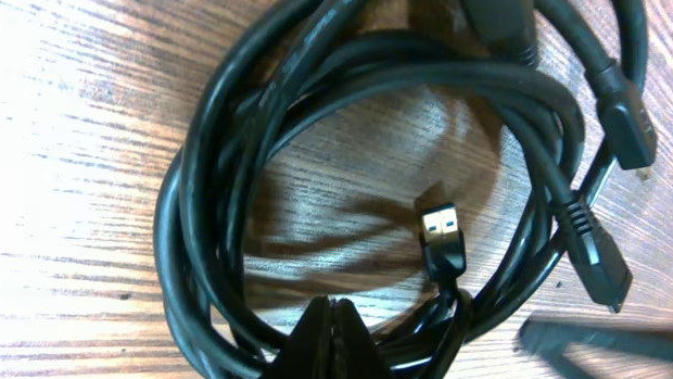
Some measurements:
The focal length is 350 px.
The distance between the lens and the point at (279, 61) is 77 mm.
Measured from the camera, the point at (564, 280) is 207 mm away.
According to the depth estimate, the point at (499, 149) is 123 mm from the camera.
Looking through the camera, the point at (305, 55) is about 69 mm away.
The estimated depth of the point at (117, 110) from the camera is 69 mm.
